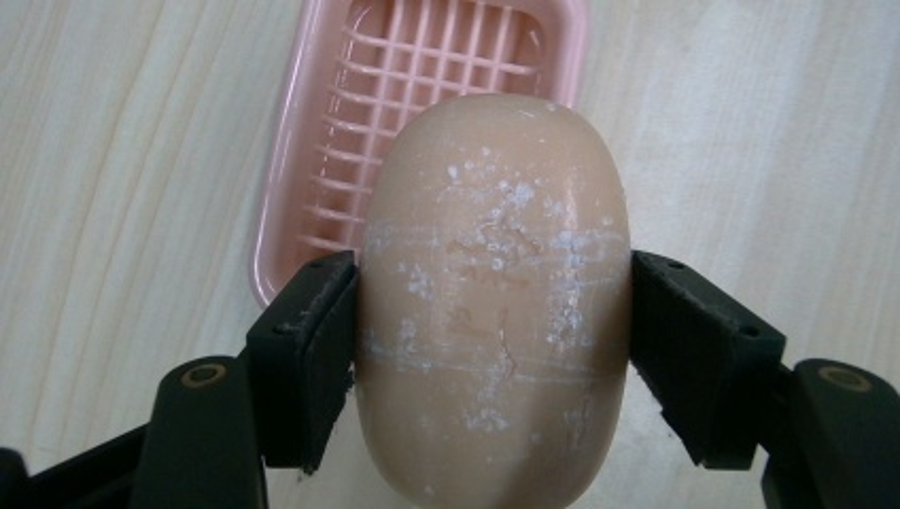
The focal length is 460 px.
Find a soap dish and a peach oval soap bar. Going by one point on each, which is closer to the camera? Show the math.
Soap dish: pixel (391, 56), depth ≈ 15.5 cm
Peach oval soap bar: pixel (495, 291), depth ≈ 7.8 cm
Depths: 7.8 < 15.5
Closer to the camera: peach oval soap bar
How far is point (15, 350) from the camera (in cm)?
16.9
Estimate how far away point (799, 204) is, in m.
0.163
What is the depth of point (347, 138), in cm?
15.2
